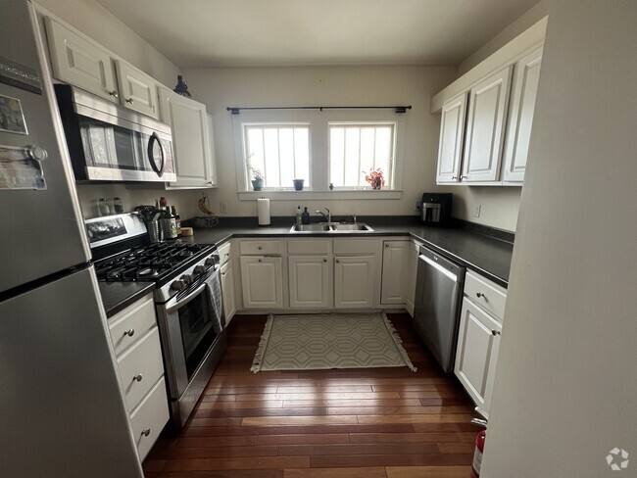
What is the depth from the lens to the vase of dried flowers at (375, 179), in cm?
307.5
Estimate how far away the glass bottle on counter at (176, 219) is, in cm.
235.0
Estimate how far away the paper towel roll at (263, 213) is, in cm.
296.5
